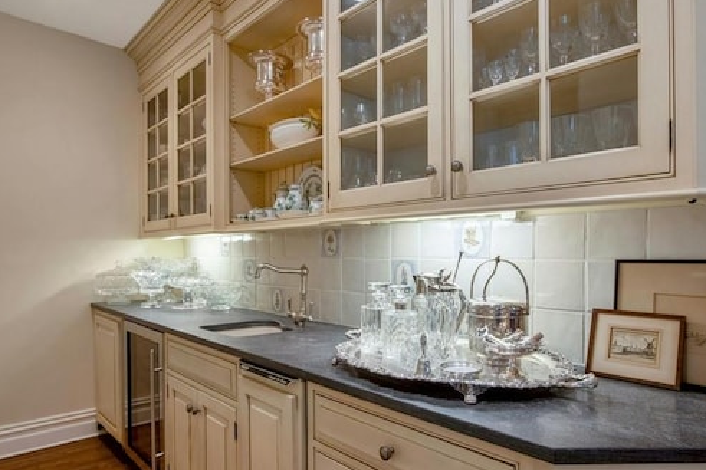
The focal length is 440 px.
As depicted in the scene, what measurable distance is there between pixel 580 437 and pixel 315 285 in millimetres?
1489

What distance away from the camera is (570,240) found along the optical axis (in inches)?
47.8

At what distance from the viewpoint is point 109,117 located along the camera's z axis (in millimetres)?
3017

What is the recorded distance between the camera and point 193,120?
97.0 inches

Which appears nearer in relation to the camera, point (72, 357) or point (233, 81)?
point (233, 81)

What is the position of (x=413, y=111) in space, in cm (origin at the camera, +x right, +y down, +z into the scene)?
(18, -36, 129)

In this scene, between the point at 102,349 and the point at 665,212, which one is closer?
the point at 665,212

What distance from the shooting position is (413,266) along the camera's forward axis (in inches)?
64.2

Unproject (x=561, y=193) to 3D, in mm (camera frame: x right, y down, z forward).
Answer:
(475, -94, 966)

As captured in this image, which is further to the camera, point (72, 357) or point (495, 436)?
point (72, 357)

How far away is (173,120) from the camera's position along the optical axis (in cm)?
266

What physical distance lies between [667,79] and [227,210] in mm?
1877

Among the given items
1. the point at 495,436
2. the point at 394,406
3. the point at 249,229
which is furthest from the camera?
the point at 249,229

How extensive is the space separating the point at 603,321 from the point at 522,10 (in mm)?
830

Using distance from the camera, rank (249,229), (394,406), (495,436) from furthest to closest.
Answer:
1. (249,229)
2. (394,406)
3. (495,436)

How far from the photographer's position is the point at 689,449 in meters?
0.67

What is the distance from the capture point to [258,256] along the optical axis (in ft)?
8.18

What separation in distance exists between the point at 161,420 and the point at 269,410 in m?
0.95

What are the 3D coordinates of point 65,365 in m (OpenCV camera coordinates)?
(-1.79, 0.83, 2.81)

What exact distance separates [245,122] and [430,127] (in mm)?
1345

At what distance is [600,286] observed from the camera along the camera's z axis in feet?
3.79

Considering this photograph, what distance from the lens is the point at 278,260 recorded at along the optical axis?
2338mm

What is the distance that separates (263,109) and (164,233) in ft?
3.75
